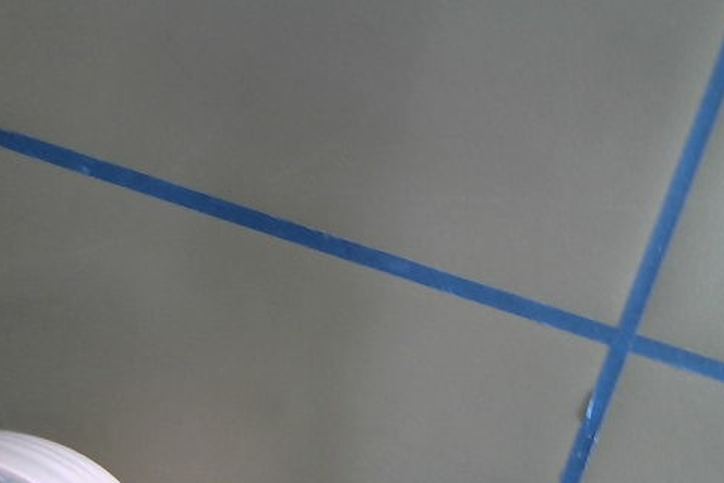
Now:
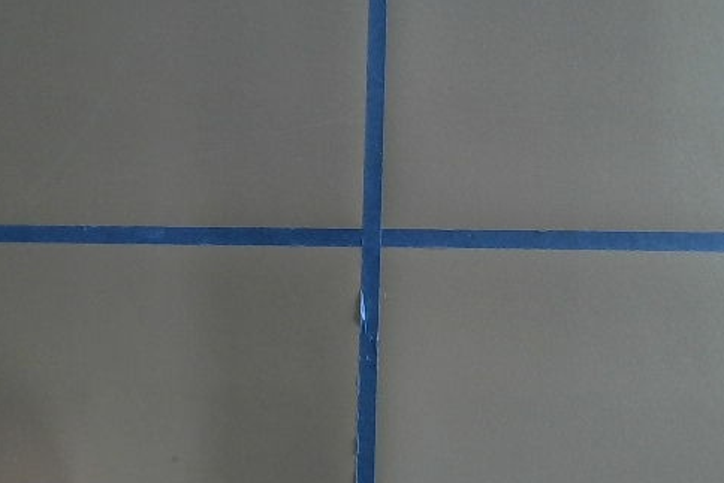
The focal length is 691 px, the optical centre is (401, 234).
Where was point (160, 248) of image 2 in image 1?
[400, 282]
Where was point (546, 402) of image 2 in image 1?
out of view
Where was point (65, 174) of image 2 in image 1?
[317, 170]
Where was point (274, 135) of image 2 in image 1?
[556, 202]
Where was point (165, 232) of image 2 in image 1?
[409, 266]
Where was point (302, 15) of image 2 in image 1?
[627, 81]
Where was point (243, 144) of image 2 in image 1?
[519, 200]
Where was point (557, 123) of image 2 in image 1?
out of view
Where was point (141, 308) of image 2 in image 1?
[362, 337]
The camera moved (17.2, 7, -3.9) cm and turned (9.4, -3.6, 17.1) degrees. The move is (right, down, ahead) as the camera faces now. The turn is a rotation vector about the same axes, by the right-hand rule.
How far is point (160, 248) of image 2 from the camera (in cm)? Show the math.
Same point in image 1: (400, 282)
Lens distortion: small
Without the rotation = (400, 282) rotated by (-9.4, 3.6, -17.1) degrees = (475, 388)
Shift in x = 475 - 160 = 315 px
Pixels from centre = 475 - 401 = 74 px
Depth = (focal length * move right - pixels from centre * move ahead) / shift = (691 * 17.2 - 74 * (-3.9)) / 315 = (11885.2 - (-288.6)) / 315 = 12173.8 / 315 = 38.6 cm
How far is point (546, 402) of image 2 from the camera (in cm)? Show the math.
Same point in image 1: out of view, so can't triangulate
Estimated depth: about 36.4 cm
